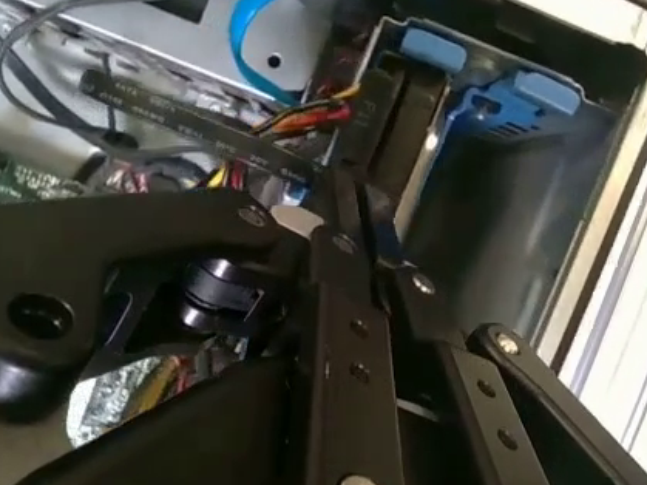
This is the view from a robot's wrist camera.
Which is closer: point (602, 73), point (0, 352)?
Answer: point (0, 352)
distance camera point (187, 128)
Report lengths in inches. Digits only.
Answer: 6.1
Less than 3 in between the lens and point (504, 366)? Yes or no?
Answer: no
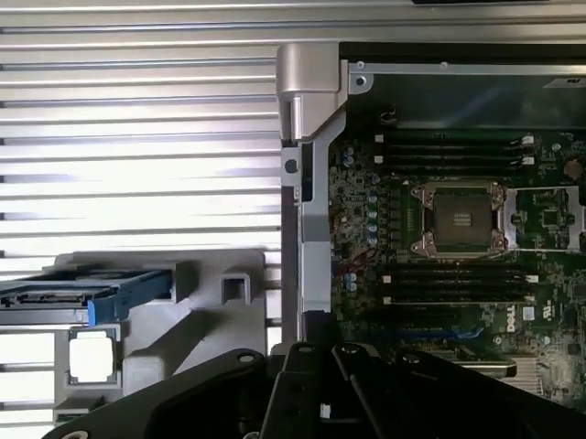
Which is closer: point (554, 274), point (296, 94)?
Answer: point (296, 94)
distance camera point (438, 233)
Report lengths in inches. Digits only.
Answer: 14.1
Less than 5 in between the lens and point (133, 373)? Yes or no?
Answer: no
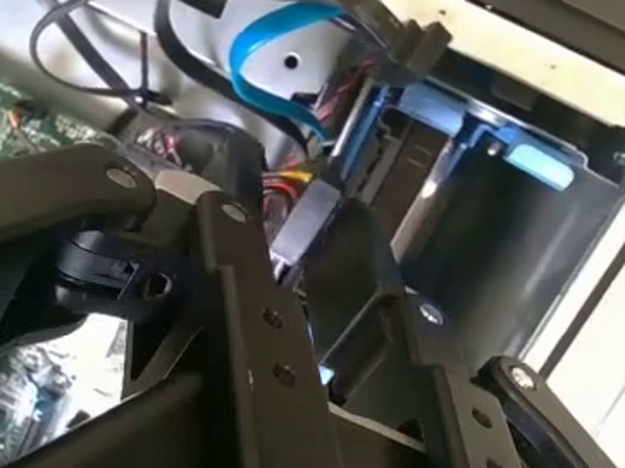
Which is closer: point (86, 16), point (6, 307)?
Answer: point (6, 307)
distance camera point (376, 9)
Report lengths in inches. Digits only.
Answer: 5.9
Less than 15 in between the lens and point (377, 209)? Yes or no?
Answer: yes
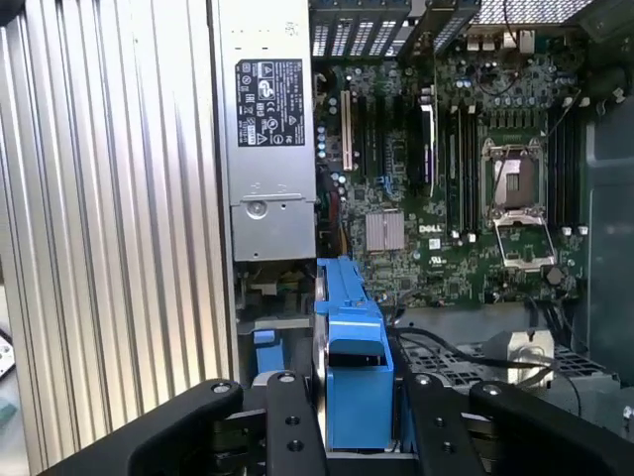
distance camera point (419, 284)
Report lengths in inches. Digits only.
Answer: 18.2
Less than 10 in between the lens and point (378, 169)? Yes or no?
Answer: no
